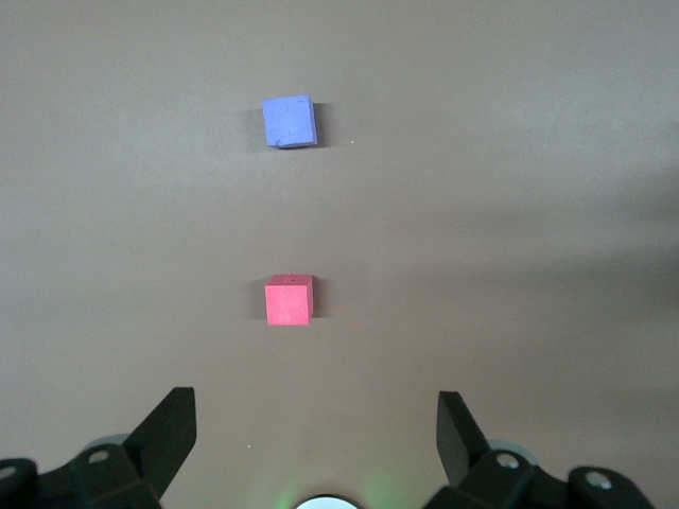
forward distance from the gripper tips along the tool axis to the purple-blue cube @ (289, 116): 38.6 centimetres.
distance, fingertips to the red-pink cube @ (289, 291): 42.0 centimetres.
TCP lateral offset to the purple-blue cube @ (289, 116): 6.0 centimetres to the left.
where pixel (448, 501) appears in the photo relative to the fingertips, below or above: Below.
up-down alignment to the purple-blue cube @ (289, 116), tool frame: 21.4 centimetres up.
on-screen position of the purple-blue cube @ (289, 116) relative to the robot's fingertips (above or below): Above.
